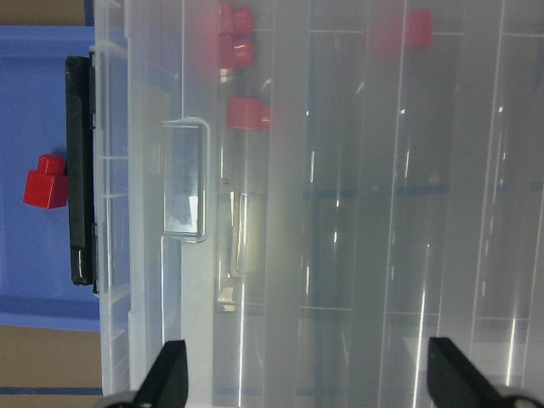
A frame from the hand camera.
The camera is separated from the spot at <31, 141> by 0.449 metres.
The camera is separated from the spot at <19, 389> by 0.483 metres.
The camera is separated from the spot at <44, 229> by 0.458 metres.
